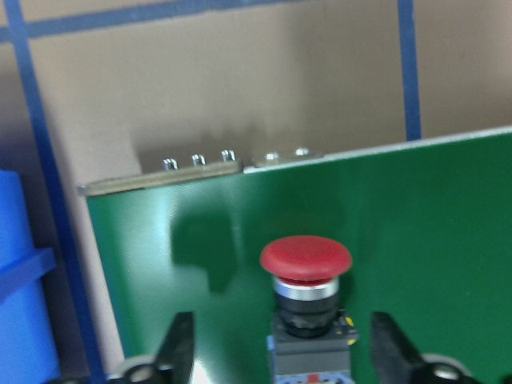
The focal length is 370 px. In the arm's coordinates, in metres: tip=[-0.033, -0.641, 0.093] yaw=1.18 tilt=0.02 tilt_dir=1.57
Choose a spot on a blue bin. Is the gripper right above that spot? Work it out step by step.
Blue bin: at (29, 360)
Where the gripper would land: (282, 305)
Offset right in the picture ≈ -0.156 m
Offset up in the picture ≈ -0.050 m
Picture right, in the arm's axes = (cos(yaw), sin(yaw)) = (cos(1.18), sin(1.18)) = (0.381, 0.925)
Picture up, in the arm's axes = (-sin(yaw), cos(yaw)) = (-0.925, 0.381)
Move = offset right × picture right + offset up × picture up = -0.156 × (0.381, 0.925) + (-0.050) × (-0.925, 0.381) = (-0.013, -0.163) m
Target = tip + move = (-0.033, -0.641) + (-0.013, -0.163) = (-0.046, -0.804) m
Length of the move = √((-0.013)² + (-0.163)²) = 0.164 m
Lined up (within 0.02 m)? 0.164 ≥ 0.02, so no
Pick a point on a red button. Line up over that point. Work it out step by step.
Red button: at (298, 259)
Where the gripper would land: (282, 305)
Offset right in the picture ≈ 0.006 m
Offset up in the picture ≈ 0.024 m
Picture right, in the arm's axes = (cos(yaw), sin(yaw)) = (cos(1.18), sin(1.18)) = (0.381, 0.925)
Picture up, in the arm's axes = (-sin(yaw), cos(yaw)) = (-0.925, 0.381)
Move = offset right × picture right + offset up × picture up = 0.006 × (0.381, 0.925) + 0.024 × (-0.925, 0.381) = (-0.020, 0.015) m
Target = tip + move = (-0.033, -0.641) + (-0.020, 0.015) = (-0.053, -0.626) m
Length of the move = √((-0.020)² + 0.015²) = 0.025 m
Lined up before moving (within 0.02 m)? 0.025 ≥ 0.02, so no
